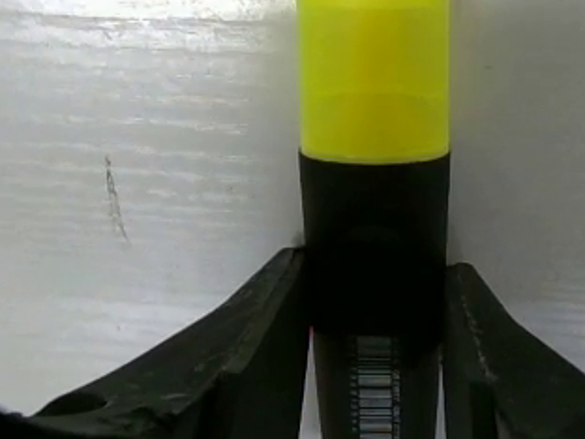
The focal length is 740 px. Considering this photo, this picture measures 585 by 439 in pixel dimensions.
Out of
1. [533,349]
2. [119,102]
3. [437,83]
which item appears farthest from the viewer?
[119,102]

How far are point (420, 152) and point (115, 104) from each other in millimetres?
60

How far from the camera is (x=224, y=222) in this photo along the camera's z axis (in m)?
0.151

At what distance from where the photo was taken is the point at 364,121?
0.392ft

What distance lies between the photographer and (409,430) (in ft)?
0.472

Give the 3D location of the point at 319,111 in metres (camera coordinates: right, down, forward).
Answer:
(0.005, -0.018, 0.123)

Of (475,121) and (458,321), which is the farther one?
(475,121)

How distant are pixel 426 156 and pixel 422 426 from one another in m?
0.056

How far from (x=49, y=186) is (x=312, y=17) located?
0.219 feet

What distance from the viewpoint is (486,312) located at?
0.355ft

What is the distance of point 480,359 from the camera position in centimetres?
9.0

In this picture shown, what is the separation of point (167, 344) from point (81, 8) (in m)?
0.071

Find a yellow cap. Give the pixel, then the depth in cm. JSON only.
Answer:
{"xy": [374, 72], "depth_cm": 11.6}

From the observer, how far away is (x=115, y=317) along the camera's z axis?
163mm

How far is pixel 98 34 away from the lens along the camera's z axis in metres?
0.140

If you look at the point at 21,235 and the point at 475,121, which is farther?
the point at 21,235

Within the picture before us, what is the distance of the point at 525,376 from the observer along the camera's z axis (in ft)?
0.275

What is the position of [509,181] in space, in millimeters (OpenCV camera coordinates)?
(42, -7, 139)
